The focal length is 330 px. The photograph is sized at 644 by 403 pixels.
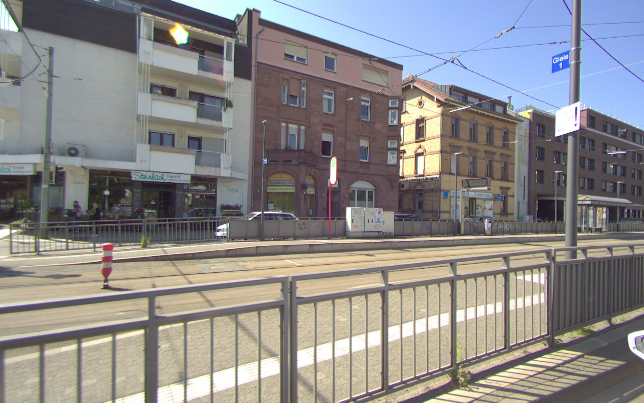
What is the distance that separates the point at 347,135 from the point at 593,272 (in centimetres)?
2447

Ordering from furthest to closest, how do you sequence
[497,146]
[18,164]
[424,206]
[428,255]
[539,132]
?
[539,132]
[497,146]
[424,206]
[18,164]
[428,255]

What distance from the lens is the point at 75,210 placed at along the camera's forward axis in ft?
56.2

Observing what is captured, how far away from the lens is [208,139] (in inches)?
861

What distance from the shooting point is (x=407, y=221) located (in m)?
17.8

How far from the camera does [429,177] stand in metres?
34.6

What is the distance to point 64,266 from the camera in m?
8.19

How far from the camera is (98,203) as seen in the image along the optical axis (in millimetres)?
18945

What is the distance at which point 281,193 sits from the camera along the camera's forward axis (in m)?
24.3

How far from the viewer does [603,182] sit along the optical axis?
54.4m

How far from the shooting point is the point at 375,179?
2917 centimetres

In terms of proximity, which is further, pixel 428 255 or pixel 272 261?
pixel 428 255

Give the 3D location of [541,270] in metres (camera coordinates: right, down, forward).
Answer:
(2.17, 0.64, 3.30)

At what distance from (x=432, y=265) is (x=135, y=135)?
18.3m

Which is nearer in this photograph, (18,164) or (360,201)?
(18,164)

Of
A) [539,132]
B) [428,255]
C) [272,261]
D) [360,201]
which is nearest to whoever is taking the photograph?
[272,261]

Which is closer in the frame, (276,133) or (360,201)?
(276,133)

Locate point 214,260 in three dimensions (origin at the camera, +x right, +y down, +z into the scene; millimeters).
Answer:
(-3259, 1618, 9818)

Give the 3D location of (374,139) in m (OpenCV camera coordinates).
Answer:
(4.40, -5.49, 29.15)

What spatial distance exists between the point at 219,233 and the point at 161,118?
9059 mm

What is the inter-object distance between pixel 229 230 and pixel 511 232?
19712 millimetres

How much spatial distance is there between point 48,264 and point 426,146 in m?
33.0

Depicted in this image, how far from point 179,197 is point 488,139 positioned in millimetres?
33830
